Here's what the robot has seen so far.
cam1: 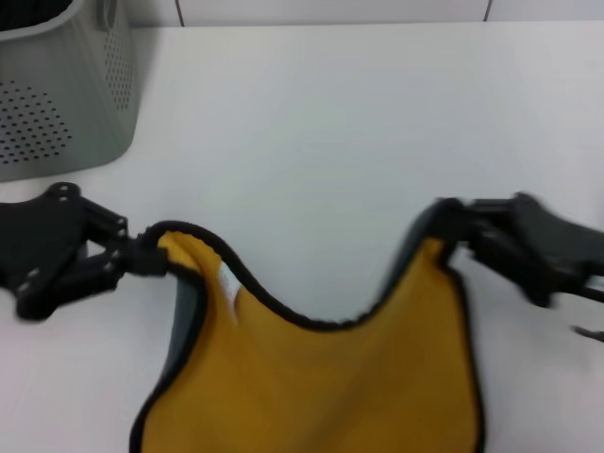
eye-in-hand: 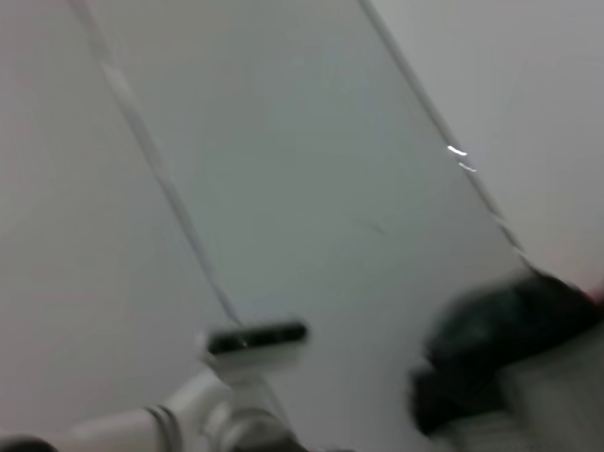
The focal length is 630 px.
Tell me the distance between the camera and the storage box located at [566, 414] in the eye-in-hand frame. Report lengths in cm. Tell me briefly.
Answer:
49.6cm or so.
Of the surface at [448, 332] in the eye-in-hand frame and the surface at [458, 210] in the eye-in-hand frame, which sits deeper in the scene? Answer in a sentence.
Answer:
The surface at [458, 210] in the eye-in-hand frame is more distant.
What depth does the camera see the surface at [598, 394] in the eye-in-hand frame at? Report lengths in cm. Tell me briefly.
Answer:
Close to 46.9cm.
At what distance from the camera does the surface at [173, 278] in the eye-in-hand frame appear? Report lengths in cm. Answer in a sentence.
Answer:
Its depth is about 83.8cm.
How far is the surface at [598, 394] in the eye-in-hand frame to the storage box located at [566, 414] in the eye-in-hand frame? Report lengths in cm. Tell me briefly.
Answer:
Roughly 3.7cm in a straight line.
